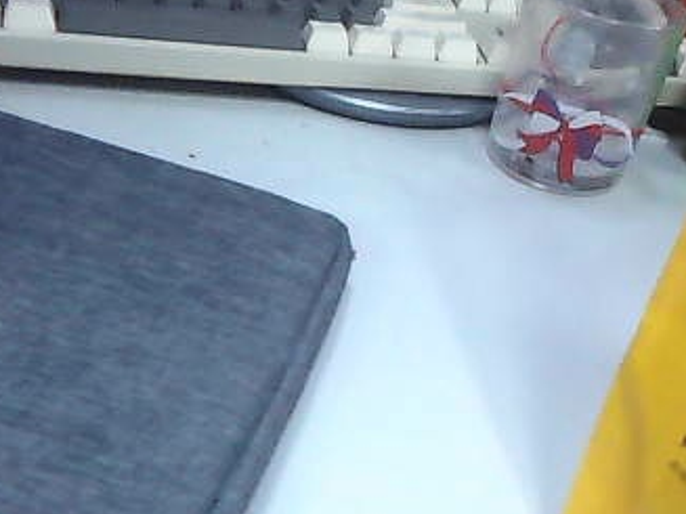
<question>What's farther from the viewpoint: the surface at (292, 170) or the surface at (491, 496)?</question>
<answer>The surface at (292, 170)</answer>
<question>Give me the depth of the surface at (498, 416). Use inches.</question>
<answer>13.0 in</answer>
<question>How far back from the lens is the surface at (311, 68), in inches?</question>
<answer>19.4 in</answer>
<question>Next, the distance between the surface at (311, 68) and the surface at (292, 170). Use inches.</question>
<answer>2.7 in</answer>
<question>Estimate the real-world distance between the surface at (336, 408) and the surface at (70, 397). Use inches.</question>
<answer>3.6 in</answer>
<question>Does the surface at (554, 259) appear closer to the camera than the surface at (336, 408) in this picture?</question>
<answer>No</answer>
